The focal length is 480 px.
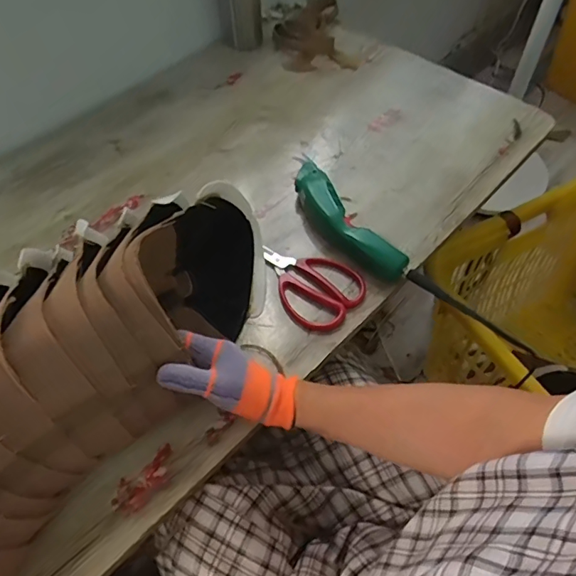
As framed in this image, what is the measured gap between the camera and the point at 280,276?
2.026 ft

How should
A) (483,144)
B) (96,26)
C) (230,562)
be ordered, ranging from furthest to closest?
(96,26), (483,144), (230,562)

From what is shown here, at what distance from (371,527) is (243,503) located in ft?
0.444

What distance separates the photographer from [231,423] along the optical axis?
50.8cm

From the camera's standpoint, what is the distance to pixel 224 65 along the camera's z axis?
91.4cm

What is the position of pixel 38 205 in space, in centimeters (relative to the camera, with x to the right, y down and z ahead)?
(-37.1, -12.3, 71.8)

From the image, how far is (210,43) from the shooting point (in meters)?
0.939

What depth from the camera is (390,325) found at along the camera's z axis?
3.746 feet

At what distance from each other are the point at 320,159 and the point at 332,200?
0.456ft

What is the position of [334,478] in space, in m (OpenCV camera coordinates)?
(0.052, 0.214, 0.543)

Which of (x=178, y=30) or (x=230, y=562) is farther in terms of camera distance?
(x=178, y=30)

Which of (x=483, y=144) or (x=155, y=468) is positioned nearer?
(x=155, y=468)

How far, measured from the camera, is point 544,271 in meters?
1.052

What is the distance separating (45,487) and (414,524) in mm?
303

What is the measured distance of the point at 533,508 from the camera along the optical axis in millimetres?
263

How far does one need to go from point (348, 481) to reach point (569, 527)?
324 mm

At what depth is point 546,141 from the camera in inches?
56.36

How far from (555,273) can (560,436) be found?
0.897 m

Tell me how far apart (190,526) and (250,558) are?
0.212ft

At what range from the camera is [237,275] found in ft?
1.865

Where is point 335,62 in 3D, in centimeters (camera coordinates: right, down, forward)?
(8.8, -41.7, 89.6)

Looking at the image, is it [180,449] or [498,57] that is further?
[498,57]

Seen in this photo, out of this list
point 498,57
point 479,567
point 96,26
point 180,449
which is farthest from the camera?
point 498,57
